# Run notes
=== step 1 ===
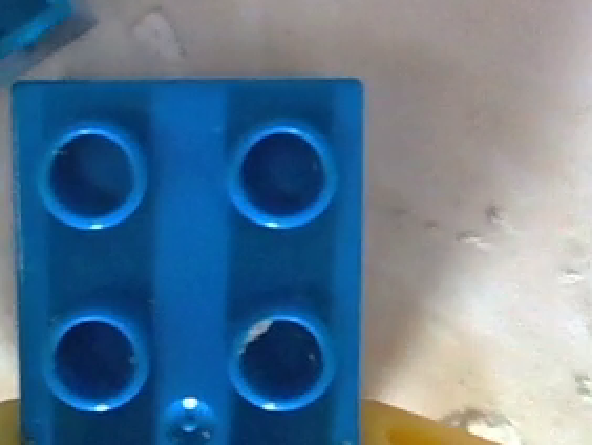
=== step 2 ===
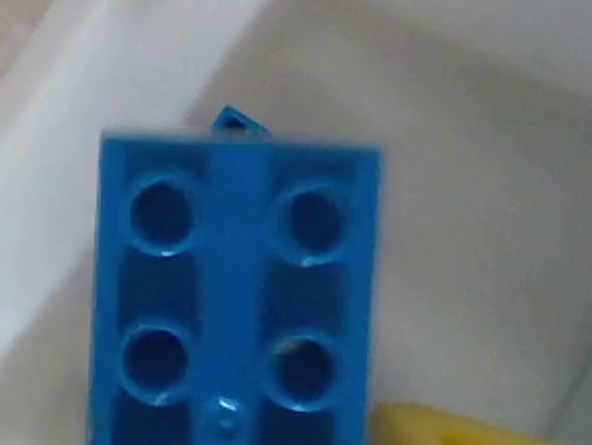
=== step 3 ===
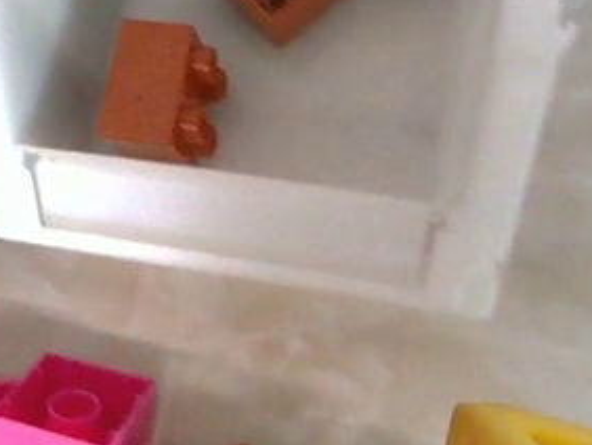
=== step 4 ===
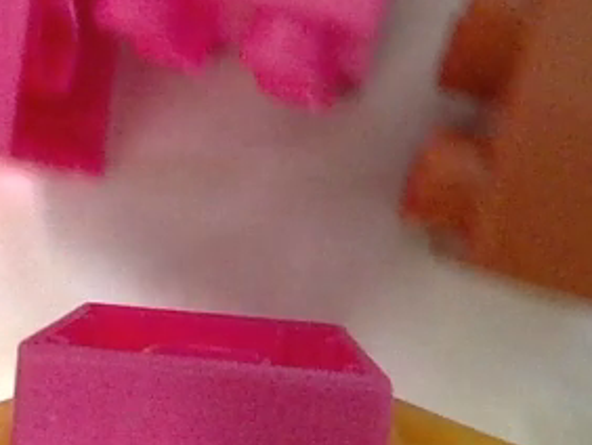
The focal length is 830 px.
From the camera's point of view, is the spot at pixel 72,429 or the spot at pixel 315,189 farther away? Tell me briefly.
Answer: The spot at pixel 315,189 is further away.
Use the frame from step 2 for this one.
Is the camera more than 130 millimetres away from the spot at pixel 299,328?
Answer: Nope
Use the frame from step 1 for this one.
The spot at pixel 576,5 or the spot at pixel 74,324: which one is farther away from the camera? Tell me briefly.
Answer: That would be the spot at pixel 576,5.
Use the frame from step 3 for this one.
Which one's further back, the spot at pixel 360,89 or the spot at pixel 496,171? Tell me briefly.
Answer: Looks like the spot at pixel 360,89.
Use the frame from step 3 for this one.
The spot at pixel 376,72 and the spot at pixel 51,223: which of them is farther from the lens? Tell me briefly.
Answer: The spot at pixel 376,72 is farther.
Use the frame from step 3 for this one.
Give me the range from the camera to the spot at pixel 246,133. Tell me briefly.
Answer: Approximately 229 millimetres.
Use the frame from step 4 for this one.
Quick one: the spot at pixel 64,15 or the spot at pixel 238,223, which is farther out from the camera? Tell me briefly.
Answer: The spot at pixel 238,223 is further away.
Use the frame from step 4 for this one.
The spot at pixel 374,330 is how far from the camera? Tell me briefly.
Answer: It's about 105 millimetres away.
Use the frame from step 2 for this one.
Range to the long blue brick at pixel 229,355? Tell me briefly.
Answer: It's roughly 89 millimetres from the lens.
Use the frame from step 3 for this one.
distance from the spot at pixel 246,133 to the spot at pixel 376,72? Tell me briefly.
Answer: It's about 39 millimetres.
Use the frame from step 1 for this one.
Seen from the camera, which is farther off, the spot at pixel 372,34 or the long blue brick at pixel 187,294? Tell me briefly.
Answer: The spot at pixel 372,34 is deeper.
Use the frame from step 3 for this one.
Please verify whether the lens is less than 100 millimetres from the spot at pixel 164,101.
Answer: Nope
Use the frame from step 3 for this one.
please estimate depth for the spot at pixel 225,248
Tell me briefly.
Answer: Depth: 190 millimetres.
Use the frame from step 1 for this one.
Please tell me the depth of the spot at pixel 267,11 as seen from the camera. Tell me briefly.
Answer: Close to 92 millimetres.
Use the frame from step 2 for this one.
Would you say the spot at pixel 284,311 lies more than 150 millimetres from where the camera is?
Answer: Nope
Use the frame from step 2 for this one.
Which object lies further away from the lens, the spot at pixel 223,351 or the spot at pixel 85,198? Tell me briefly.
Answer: The spot at pixel 85,198, it's more distant.
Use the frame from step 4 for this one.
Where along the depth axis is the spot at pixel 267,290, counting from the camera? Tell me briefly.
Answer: Its depth is about 106 millimetres.
